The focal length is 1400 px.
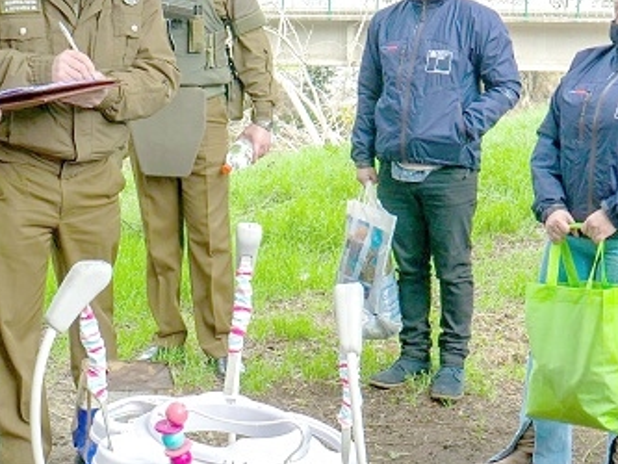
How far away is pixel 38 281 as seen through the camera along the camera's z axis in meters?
4.83

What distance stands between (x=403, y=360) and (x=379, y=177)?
2.85ft

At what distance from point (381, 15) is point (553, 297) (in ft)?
6.92

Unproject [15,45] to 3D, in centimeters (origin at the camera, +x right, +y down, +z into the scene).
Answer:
(-102, -65, 479)

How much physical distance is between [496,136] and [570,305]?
1210 centimetres

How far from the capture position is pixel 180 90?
639cm

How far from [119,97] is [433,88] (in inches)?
71.6

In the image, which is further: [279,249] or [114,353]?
[279,249]

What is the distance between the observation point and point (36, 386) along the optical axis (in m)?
3.43

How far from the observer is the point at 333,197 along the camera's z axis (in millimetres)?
11684

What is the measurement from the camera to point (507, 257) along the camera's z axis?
394 inches

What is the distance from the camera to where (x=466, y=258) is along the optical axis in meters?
6.32

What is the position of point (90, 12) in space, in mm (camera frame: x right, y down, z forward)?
(-780, -783, 4910)

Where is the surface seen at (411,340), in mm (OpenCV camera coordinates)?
(475, 505, 6609)

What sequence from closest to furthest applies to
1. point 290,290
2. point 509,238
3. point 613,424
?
1. point 613,424
2. point 290,290
3. point 509,238

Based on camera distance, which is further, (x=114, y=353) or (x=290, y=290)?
(x=290, y=290)

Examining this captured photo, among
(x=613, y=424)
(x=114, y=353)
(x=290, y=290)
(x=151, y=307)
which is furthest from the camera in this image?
(x=290, y=290)

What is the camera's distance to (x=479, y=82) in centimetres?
634

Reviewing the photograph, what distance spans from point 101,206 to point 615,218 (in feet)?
5.92

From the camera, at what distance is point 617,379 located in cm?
466

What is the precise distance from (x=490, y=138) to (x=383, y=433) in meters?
10.8

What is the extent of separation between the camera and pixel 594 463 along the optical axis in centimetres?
572
